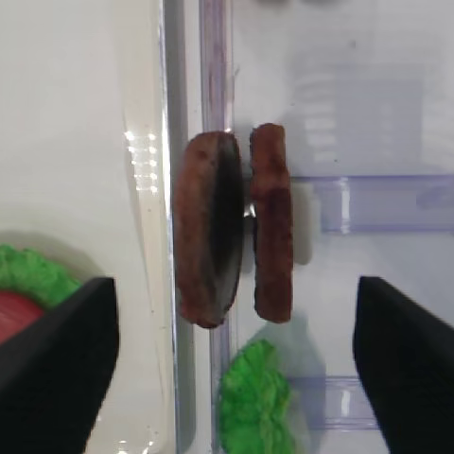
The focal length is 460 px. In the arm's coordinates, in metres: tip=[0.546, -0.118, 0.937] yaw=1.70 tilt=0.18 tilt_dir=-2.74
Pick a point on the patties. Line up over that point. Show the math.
Patties: pixel (215, 228)
Where the gripper would land: (245, 213)
Gap right in the image ≈ -0.012 m
Gap up in the image ≈ 0.004 m
Image right, in the arm's axes = (cos(yaw), sin(yaw)) = (cos(1.70), sin(1.70)) = (-0.129, 0.992)
Image up, in the arm's axes = (-sin(yaw), cos(yaw)) = (-0.992, -0.129)
Move = gap right × image right + gap up × image up = -0.012 × (-0.129, 0.992) + 0.004 × (-0.992, -0.129) = (-0.002, -0.012) m
Target = tip + move = (0.546, -0.118) + (-0.002, -0.012) = (0.544, -0.130) m
Distance to move = √((-0.002)² + (-0.012)²) = 0.012 m
Already lined up (within 0.02 m)? 0.012 < 0.02, so yes
